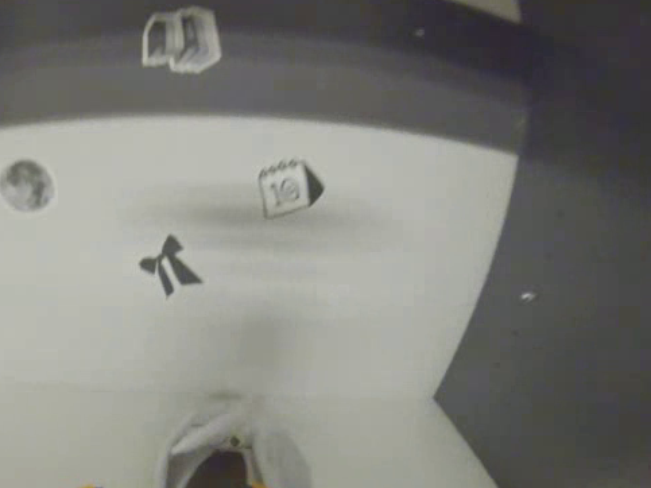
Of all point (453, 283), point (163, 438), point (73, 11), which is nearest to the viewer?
point (73, 11)

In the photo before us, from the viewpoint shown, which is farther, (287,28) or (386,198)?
(386,198)

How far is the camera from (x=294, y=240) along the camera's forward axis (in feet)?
0.942

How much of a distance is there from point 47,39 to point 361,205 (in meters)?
0.232

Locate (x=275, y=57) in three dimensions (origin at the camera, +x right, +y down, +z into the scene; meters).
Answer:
(-0.019, -0.128, 0.239)

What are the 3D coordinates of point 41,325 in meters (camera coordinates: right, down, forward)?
(-0.214, 0.066, 0.269)

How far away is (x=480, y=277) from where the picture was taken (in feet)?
1.082

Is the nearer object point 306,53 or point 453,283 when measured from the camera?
point 306,53

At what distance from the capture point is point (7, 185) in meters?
0.225

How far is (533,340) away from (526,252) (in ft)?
0.216

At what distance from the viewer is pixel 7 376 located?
281 millimetres

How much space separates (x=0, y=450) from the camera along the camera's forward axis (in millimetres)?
194

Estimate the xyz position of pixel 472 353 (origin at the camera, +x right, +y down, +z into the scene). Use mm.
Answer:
(127, 92, 332)

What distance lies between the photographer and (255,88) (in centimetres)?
24.4

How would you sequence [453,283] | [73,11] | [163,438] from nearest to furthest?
[73,11], [163,438], [453,283]

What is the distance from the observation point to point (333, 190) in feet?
0.917

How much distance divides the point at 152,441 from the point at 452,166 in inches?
11.89

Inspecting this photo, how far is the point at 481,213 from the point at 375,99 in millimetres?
119

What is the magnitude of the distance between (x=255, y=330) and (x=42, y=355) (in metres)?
0.178

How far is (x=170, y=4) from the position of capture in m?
0.212

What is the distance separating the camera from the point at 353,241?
0.296 meters

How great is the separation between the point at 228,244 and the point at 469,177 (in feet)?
0.588
